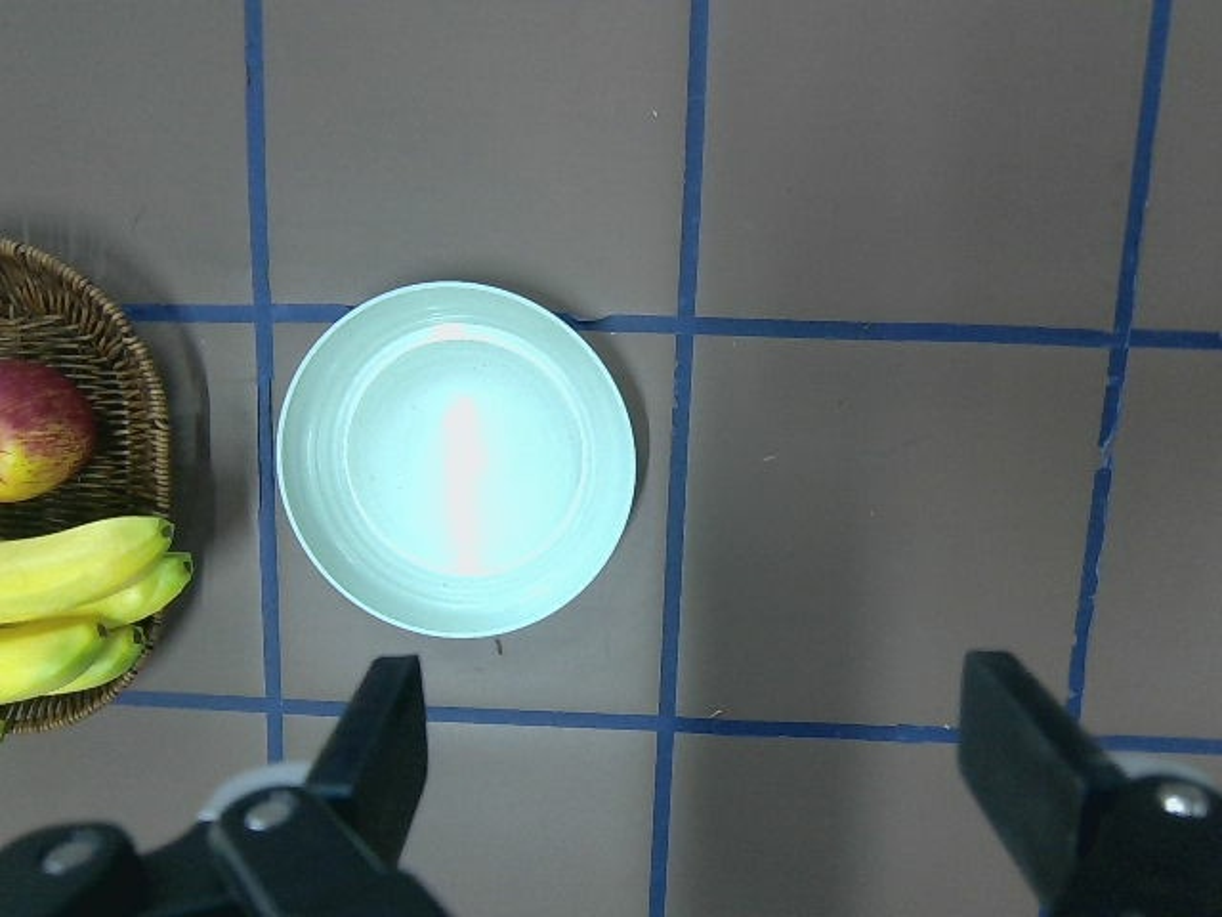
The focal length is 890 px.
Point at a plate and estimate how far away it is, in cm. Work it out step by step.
Location: (455, 457)
Opposite edges: (277, 459), (634, 459)
Apparent size = 634 - 277 = 357 px
True size ≈ 19.7 cm
Depth = focal length · true size / apparent size = 890 · 19.7 / 357 = 49.1 cm
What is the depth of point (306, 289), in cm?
50.1
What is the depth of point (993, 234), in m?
0.486
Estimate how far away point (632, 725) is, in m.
0.539
